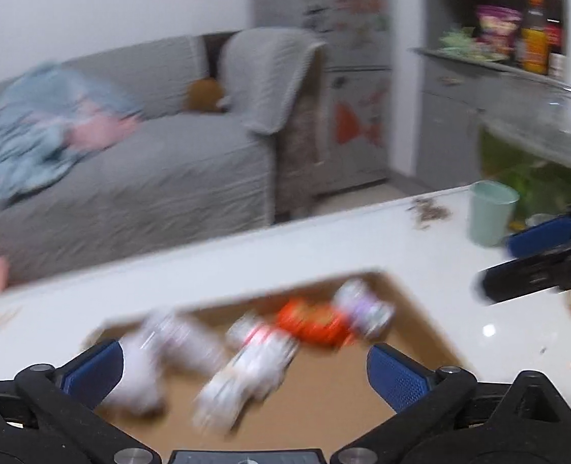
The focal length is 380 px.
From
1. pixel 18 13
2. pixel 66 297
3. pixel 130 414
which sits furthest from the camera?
pixel 18 13

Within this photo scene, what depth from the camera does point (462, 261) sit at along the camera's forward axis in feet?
1.656

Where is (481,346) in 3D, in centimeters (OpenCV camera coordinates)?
(22.0, 12.1, 36.8)

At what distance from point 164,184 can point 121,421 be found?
902 millimetres

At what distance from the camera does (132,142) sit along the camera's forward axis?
123.3cm

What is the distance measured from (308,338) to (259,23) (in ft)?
5.263

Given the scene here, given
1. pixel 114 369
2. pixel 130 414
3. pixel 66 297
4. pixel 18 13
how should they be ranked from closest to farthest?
pixel 114 369 → pixel 130 414 → pixel 66 297 → pixel 18 13

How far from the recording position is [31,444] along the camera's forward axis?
0.168 ft

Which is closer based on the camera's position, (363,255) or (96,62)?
(363,255)

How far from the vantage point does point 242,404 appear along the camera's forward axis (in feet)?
0.976

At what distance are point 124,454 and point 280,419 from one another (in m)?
0.267

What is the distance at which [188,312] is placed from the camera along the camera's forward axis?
14.21 inches

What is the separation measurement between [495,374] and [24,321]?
56.3 cm

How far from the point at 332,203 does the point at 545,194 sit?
1154 mm

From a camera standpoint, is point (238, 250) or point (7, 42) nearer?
point (238, 250)

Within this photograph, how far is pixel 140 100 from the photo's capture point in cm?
143.9

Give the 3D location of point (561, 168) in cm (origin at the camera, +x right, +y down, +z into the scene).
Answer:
(40.4, -10.0, 44.3)

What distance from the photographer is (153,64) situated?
141.8cm

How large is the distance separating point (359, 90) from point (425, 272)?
1.218m

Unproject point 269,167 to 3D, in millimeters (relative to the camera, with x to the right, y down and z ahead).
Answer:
(-50, -210, 1237)

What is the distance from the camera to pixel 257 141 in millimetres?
1198

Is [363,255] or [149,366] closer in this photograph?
[149,366]

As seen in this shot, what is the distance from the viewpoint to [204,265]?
1.647ft
